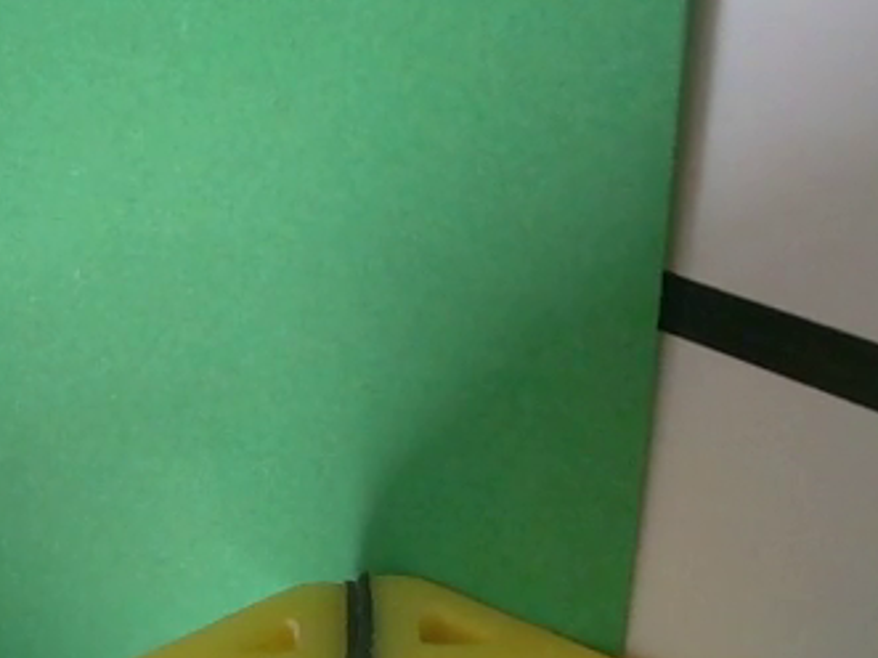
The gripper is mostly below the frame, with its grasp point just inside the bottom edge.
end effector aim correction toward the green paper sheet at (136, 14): 1.7cm left; 5.3cm up
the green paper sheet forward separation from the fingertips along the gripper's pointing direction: 1.1cm
